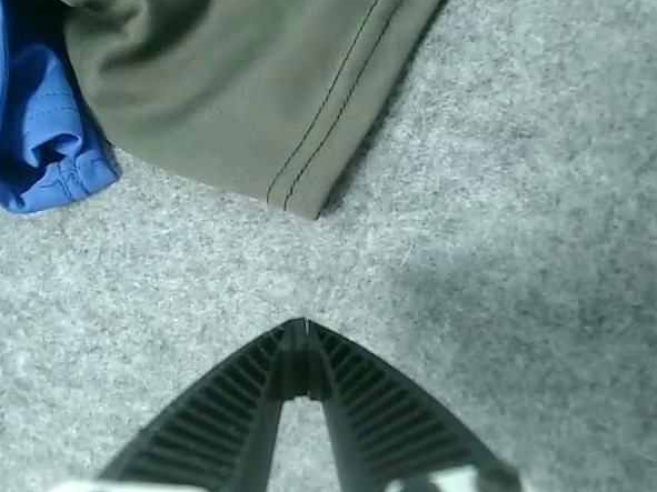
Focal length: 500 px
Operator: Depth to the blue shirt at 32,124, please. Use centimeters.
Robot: 18.8 cm
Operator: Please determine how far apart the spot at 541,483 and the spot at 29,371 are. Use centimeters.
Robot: 19.5 cm
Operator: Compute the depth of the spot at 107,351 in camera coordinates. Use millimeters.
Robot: 198 mm
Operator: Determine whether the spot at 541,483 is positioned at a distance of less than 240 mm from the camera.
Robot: Yes
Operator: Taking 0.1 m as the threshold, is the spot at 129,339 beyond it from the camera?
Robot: Yes
